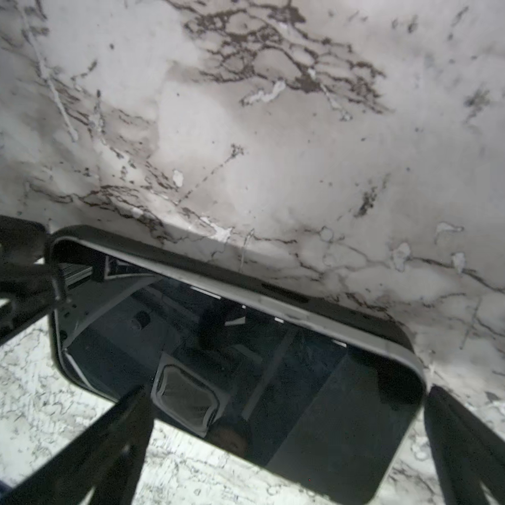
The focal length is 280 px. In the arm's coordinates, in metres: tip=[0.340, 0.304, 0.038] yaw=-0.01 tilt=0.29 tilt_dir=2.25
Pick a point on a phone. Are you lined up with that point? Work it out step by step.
Phone: at (269, 370)
Where the gripper would land: (290, 389)
Error right in the image ~ -0.008 m
Error up in the image ~ 0.006 m
Image right, in the arm's axes = (cos(yaw), sin(yaw)) = (cos(-0.01), sin(-0.01)) = (1.000, -0.010)
Image up, in the arm's axes = (-sin(yaw), cos(yaw)) = (0.010, 1.000)
Move = error right * image right + error up * image up = -0.008 * (1.000, -0.010) + 0.006 * (0.010, 1.000) = (-0.008, 0.006) m
Goal = tip + move = (0.340, 0.304) + (-0.008, 0.006) = (0.332, 0.310) m
Distance to move = sqrt((-0.008)**2 + 0.006**2) = 0.010 m
Lined up (within 0.02 m)? 0.010 < 0.02, so yes
